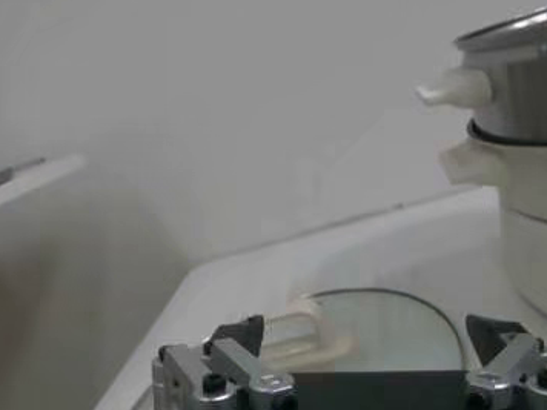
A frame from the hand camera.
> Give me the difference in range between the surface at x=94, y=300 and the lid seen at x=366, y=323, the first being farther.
About 38 centimeters.
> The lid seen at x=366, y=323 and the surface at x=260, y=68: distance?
They're about 39 centimeters apart.
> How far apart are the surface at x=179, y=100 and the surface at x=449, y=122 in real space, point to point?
approx 38 centimeters
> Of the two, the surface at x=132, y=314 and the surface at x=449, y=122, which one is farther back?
The more distant is the surface at x=132, y=314.
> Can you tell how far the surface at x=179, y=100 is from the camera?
Somewhere near 72 centimeters.
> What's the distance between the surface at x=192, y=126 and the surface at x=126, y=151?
Around 11 centimeters.
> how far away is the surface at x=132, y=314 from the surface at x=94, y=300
It comes to 6 centimeters.
